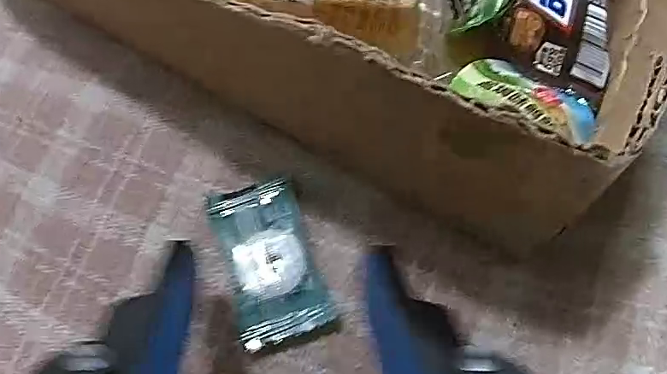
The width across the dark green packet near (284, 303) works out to 2 centimetres.
